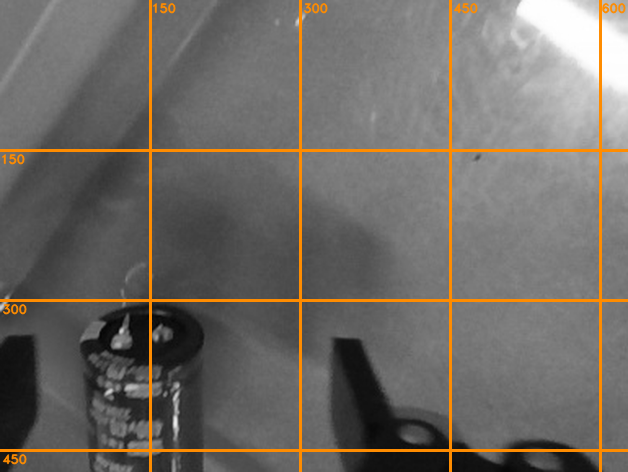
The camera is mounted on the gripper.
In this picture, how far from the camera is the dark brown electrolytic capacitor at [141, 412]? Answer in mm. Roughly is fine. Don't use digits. one hundred thirty-four millimetres
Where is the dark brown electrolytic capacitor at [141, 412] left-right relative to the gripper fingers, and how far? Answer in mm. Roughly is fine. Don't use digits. seven millimetres to the left
